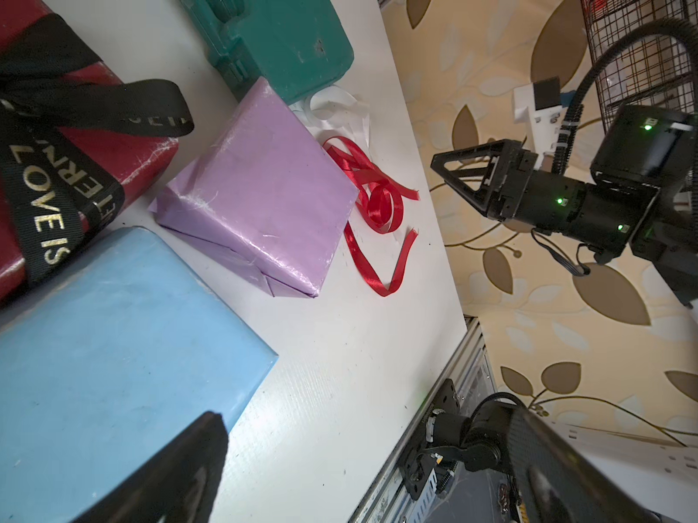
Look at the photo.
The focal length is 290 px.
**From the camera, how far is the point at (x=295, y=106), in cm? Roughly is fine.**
~39cm

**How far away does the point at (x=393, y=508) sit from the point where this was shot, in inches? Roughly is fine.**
~16in

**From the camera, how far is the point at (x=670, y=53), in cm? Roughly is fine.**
~38cm

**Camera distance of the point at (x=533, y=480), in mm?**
~79mm

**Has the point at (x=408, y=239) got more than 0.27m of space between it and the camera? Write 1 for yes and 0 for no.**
1

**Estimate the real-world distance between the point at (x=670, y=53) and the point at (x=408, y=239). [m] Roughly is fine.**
~0.44m

